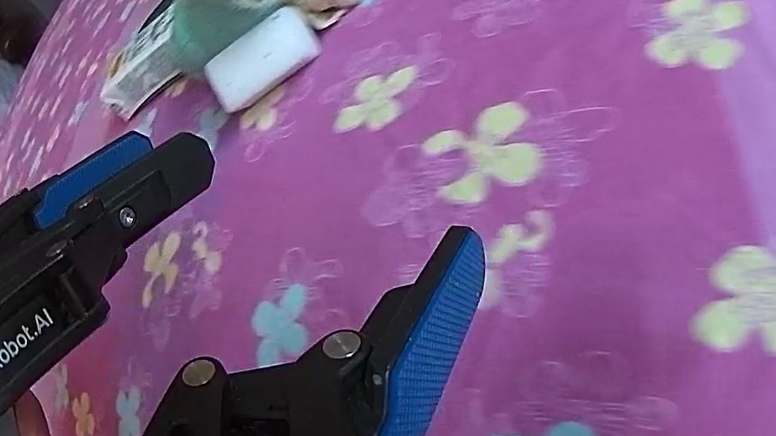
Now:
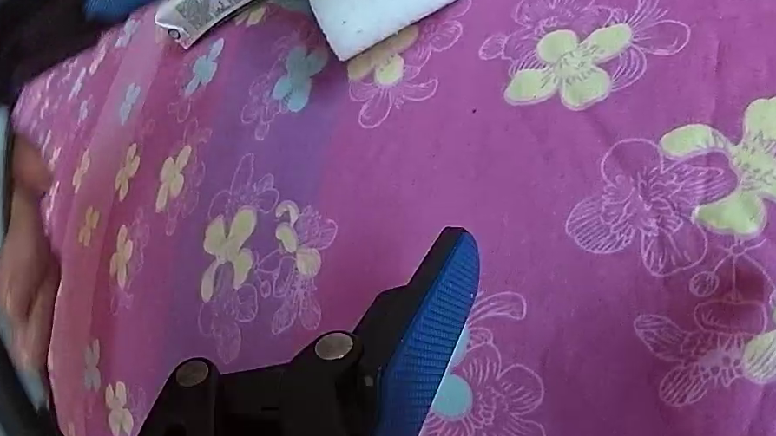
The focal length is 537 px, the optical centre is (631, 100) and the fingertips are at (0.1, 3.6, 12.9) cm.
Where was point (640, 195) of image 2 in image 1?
[409, 183]
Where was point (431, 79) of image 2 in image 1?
[292, 122]
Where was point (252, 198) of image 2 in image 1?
[177, 224]
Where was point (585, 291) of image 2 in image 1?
[373, 252]
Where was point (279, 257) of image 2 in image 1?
[195, 262]
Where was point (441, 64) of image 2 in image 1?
[298, 110]
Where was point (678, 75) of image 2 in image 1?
[441, 97]
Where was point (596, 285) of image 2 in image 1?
[379, 247]
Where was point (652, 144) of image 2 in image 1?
[418, 147]
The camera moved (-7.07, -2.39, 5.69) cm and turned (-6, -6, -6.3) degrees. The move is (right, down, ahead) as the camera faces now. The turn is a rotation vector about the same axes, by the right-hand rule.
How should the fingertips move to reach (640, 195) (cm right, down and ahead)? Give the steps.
Match in image 1: (409, 183)
Lens distortion: too large to triangulate
Estimated depth: about 15.0 cm
Right of the camera = (x - centre x) * depth / focal length = (640 - 631) * 15.0 / 537 = 0.3 cm
Down from the camera = (y - centre y) * depth / focal length = (195 - 100) * 15.0 / 537 = 2.7 cm
Offset = (right, down, depth) - fingertips = (0.3, 2.7, 15.0) - (0.1, 3.6, 12.9) = (0.2, -0.9, 2.1) cm
Is that point where the fingertips would close? no
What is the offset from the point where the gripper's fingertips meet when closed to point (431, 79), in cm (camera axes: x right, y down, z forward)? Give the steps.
Match in image 1: (292, 122)
Lens distortion: too large to triangulate
Estimated depth: about 19.2 cm
Right of the camera: about -7.5 cm
Down from the camera: about -0.8 cm
Offset = (right, down, depth) - fingertips = (-7.5, -0.8, 19.2) - (0.1, 3.6, 12.9) = (-7.6, -4.4, 6.3) cm
Is that point where the fingertips would close? no
